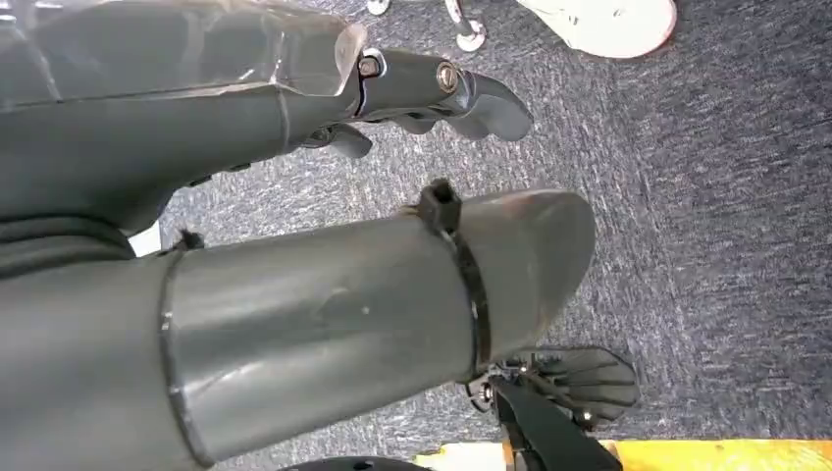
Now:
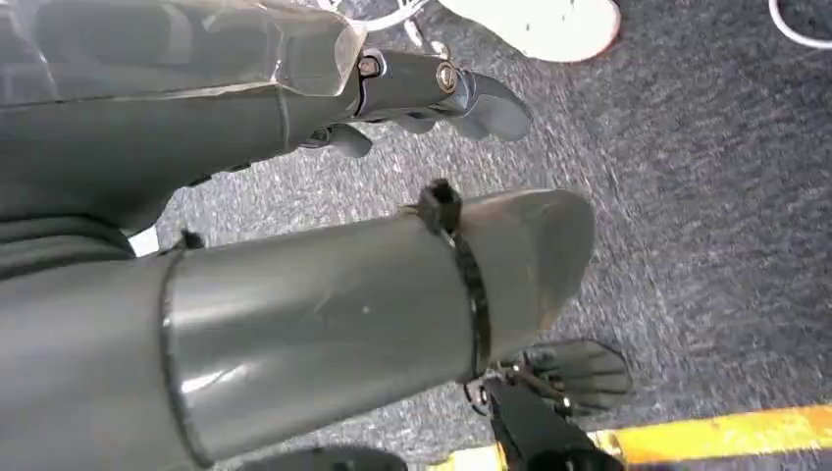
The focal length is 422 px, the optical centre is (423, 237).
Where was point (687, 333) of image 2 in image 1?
[703, 352]
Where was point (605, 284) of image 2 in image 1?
[624, 294]
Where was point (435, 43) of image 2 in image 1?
[473, 22]
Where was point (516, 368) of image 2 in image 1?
[523, 369]
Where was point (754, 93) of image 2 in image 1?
[809, 114]
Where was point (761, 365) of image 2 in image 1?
[775, 393]
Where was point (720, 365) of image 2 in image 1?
[733, 388]
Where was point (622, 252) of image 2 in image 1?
[646, 264]
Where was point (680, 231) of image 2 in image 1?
[709, 249]
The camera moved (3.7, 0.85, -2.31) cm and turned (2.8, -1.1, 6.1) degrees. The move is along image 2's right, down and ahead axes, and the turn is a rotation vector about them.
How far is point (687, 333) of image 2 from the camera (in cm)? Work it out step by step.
In image 1: (703, 352)
Lens distortion: small
Without the rotation = (703, 352) rotated by (-2.8, 1.1, -6.1) degrees = (731, 344)
Shift in x = 731 - 687 = 44 px
Pixels from centre = 731 - 423 = 308 px
Depth = (focal length · move right - pixels from centre · move ahead) / shift = (422 · 3.7 - 308 · (-2.31)) / 44 = (1561.4 - (-711.48)) / 44 = 2272.88 / 44 = 51.7 cm
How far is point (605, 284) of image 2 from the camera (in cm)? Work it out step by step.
In image 1: (624, 294)
Lens distortion: small
Without the rotation = (624, 294) rotated by (-2.8, 1.1, -6.1) degrees = (642, 293)
Shift in x = 642 - 605 = 37 px
Pixels from centre = 642 - 423 = 219 px
Depth = (focal length · move right - pixels from centre · move ahead) / shift = (422 · 3.7 - 219 · (-2.31)) / 37 = (1561.4 - (-505.89)) / 37 = 2067.29 / 37 = 55.9 cm
